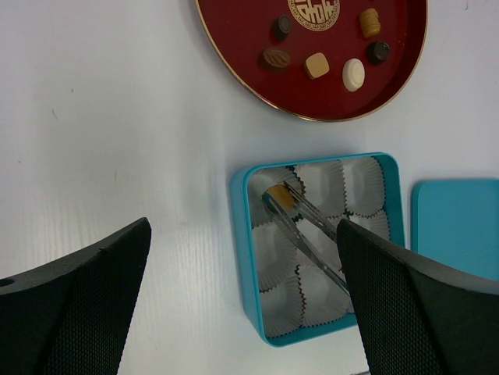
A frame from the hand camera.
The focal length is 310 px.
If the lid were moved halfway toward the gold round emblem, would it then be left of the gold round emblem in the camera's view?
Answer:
no
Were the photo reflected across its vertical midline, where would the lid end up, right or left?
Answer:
left
